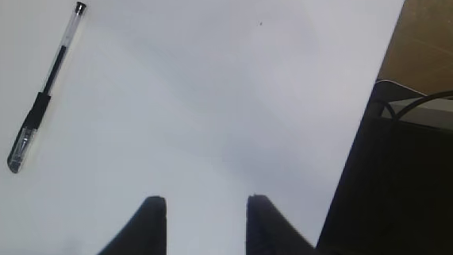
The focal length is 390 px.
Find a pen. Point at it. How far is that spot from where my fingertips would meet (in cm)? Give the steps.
Where the fingertips would meet: pixel (206, 224), depth ≈ 12.0 cm
Pen: pixel (34, 117), depth ≈ 32.2 cm
Forward = object depth - fingertip depth = 32.2 - 12.0 = 20.2 cm
Right of the fingertips ≈ -13.8 cm
Down from the fingertips ≈ -3.5 cm
Distance = √(forward² + right² + down²) = √(20.2² + (-13.8)² + (-3.5)²) = 24.7 cm
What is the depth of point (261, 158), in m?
0.312
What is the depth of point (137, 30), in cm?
33.0
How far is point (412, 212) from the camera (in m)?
0.583
